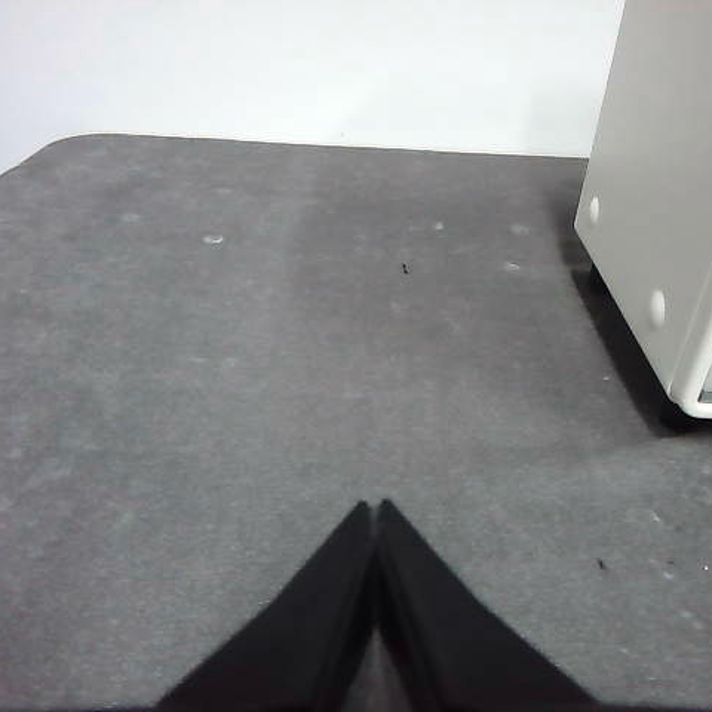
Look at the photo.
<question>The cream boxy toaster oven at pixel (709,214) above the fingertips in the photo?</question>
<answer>Yes.</answer>
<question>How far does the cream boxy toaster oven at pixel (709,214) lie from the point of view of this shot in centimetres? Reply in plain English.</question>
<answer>Along the camera's viewing axis, the cream boxy toaster oven at pixel (709,214) is 27.7 cm out.</answer>
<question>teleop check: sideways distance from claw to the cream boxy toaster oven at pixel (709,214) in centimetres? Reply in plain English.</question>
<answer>Relative to the jaws, the side-to-side position of the cream boxy toaster oven at pixel (709,214) is 13.5 cm to the right.</answer>
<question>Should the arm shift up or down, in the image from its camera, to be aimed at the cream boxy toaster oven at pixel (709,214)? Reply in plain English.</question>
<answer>For pointing at the cream boxy toaster oven at pixel (709,214), the required shift in the wrist image is up.</answer>
